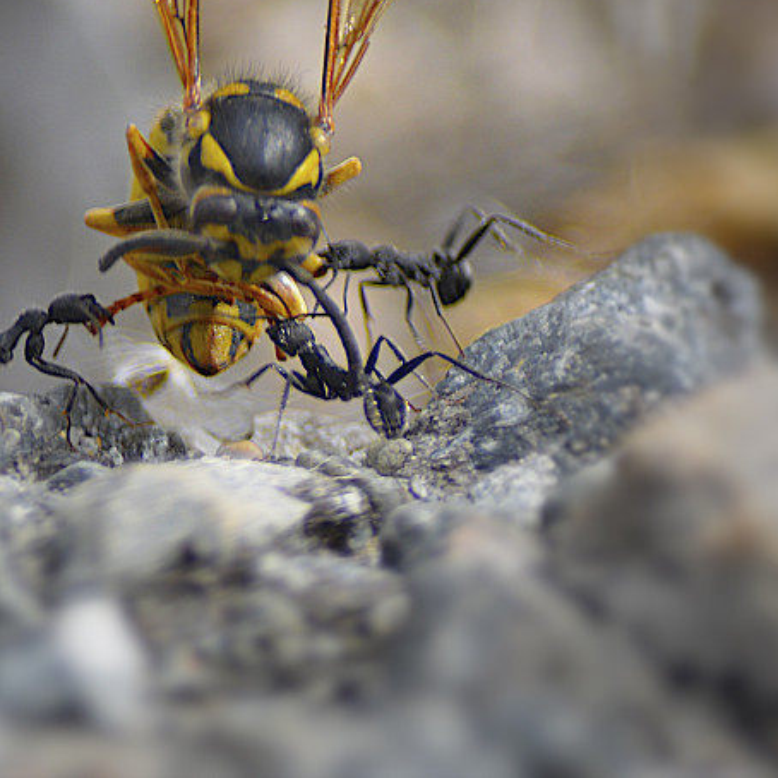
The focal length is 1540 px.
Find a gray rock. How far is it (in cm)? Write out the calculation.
Pixel: (588, 369)
Endpoints: (410, 472), (746, 273)
Size in pixels = √((746 - 410)² + (472 - 273)²) = 391 px
True size ≈ 1.0 cm
Depth = focal length · true size / size in pixels = 1540 · 1.0 / 391 = 3.9 cm
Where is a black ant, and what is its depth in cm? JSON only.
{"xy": [355, 369], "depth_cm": 4.5}
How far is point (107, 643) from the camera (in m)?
0.03
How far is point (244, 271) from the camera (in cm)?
4.6
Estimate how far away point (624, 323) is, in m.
0.04
